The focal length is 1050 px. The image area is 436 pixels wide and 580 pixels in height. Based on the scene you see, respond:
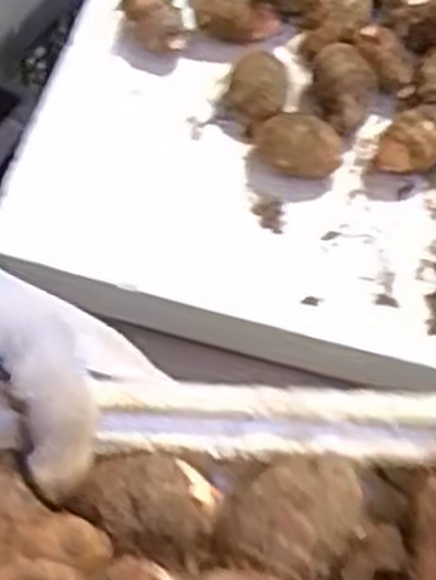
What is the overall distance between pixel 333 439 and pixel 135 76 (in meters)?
0.397

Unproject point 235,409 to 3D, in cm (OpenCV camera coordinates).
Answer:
(0.6, 4.4, 40.2)

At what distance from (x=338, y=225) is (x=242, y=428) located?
0.298m

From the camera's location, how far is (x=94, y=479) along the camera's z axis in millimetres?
386

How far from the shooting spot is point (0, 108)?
2.287 ft

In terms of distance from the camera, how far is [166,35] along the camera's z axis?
0.727m

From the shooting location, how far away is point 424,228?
0.688 m

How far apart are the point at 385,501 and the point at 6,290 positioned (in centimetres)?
16.7

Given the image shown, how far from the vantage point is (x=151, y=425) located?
40.3cm

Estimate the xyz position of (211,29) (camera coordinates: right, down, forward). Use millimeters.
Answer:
(-5, -188, 746)

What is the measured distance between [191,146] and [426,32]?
182 millimetres

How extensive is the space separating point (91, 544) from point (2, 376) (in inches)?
3.17

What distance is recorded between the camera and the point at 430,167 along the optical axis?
70.4 centimetres

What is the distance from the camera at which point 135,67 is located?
73.2cm

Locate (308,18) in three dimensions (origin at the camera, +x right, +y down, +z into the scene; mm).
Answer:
(66, -197, 752)

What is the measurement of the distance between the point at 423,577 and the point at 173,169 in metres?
0.419

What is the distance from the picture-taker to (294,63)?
2.495 feet

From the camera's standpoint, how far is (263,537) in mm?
374

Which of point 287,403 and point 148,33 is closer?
point 287,403
